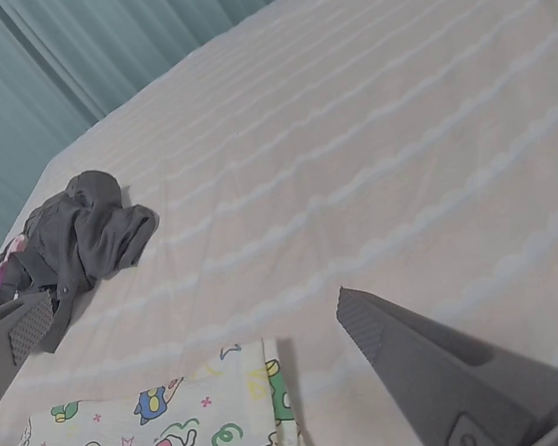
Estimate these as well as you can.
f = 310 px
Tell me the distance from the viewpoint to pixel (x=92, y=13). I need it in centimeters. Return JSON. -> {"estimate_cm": 98.7}
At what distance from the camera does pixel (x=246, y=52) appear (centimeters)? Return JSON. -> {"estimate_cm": 74.7}
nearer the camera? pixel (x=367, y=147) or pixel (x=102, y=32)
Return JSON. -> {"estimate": "pixel (x=367, y=147)"}
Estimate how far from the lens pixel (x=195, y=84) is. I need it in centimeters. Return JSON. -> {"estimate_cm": 78.8}
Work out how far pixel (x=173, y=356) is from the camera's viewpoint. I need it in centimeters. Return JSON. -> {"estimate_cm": 29.1}
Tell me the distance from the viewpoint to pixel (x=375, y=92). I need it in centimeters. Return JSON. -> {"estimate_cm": 39.4}
